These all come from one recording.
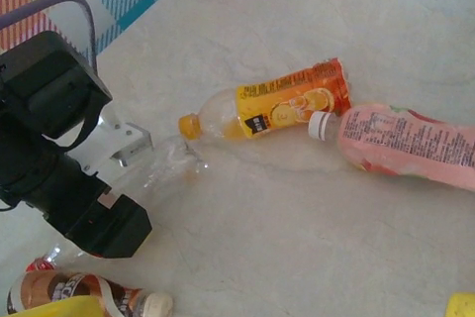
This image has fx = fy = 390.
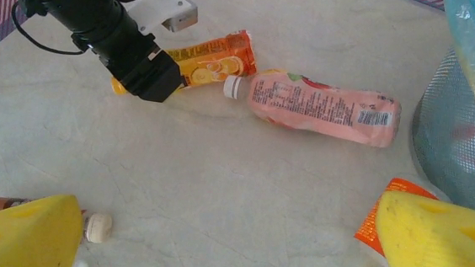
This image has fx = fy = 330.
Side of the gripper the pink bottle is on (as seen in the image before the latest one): right
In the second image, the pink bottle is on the right.
